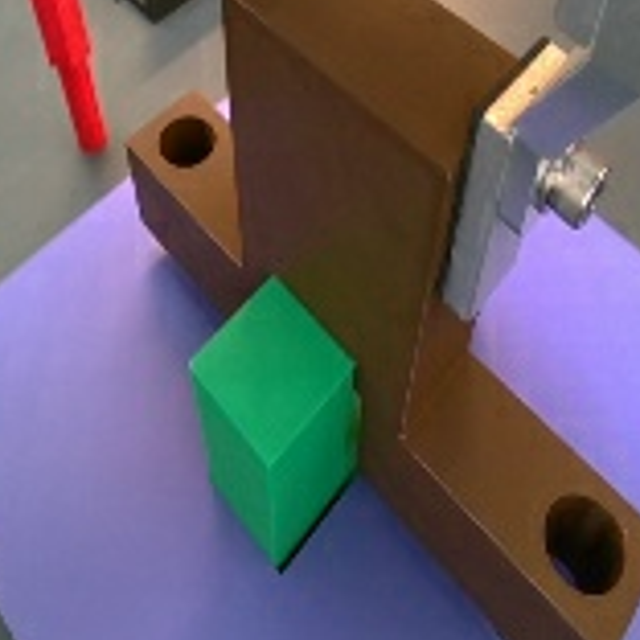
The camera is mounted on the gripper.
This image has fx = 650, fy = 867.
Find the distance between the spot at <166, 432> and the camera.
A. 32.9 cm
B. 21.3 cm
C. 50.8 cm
B
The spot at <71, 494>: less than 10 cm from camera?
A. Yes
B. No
B
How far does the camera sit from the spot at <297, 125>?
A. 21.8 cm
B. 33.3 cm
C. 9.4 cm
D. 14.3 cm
D
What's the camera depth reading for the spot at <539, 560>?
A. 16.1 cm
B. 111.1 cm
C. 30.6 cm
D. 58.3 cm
A
